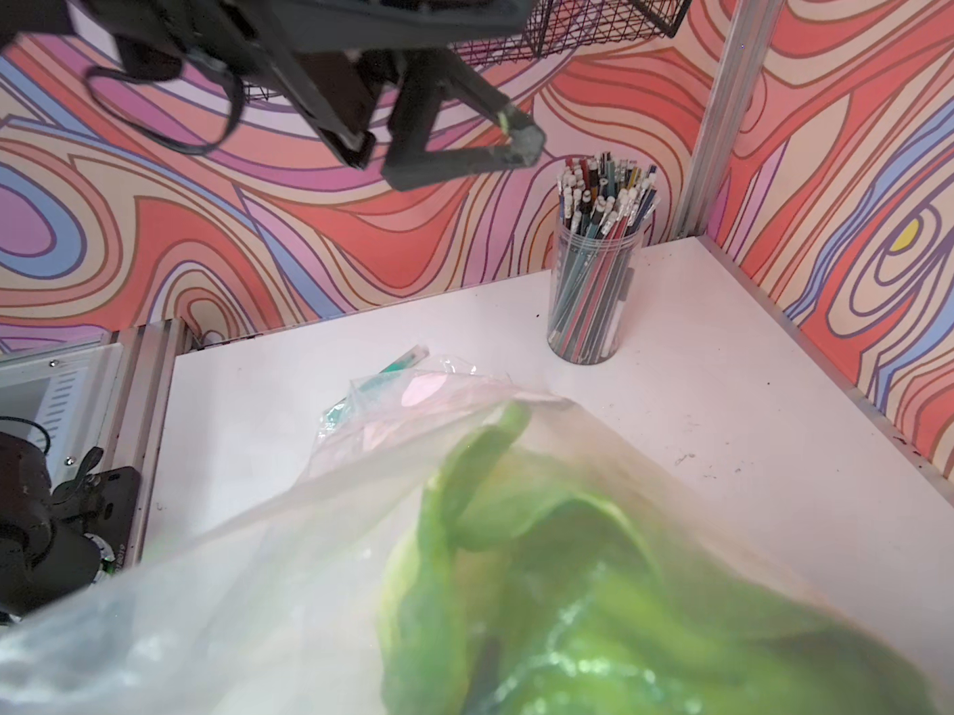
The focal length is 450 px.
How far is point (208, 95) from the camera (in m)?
0.418
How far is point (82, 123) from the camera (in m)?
0.402
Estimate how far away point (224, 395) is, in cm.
48.9
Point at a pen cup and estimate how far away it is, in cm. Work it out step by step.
Pixel: (593, 263)
Opposite edges: (551, 287), (626, 298)
Size in the image = sqrt((626 - 551)^2 + (298 - 287)^2) = 76 px
Actual size: about 7.7 cm
Distance = focal length * actual size / size in the image = 450 * 7.7 / 76 = 45.6 cm
